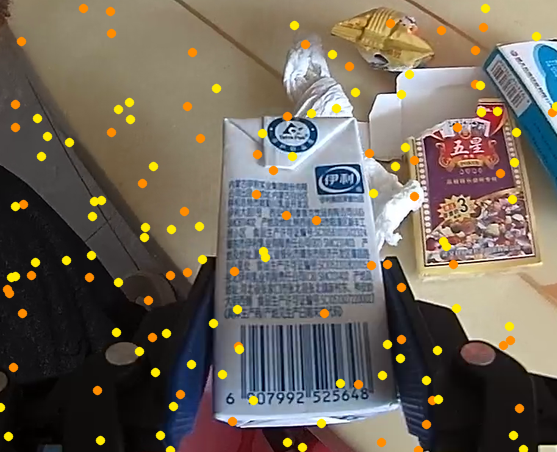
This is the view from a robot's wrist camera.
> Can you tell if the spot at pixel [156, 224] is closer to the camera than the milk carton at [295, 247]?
no
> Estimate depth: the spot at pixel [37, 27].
31.9 cm
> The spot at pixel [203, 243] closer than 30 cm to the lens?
yes
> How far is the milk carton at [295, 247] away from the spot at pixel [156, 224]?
15.5 cm
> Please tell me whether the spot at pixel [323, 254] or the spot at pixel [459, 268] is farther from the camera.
the spot at pixel [459, 268]
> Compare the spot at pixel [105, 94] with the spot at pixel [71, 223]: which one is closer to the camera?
the spot at pixel [105, 94]
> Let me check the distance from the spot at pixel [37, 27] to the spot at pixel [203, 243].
25.5 cm
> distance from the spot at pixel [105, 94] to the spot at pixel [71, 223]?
60.1 cm
